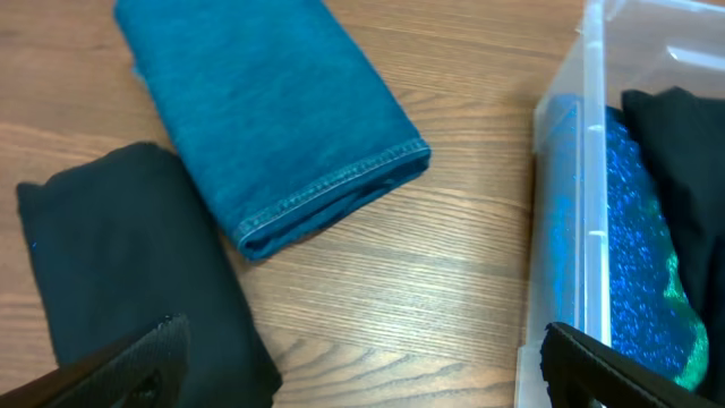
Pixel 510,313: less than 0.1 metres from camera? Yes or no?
No.
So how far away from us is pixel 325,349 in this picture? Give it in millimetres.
Approx. 316 millimetres.
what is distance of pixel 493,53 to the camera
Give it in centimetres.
Approx. 45.3 centimetres.
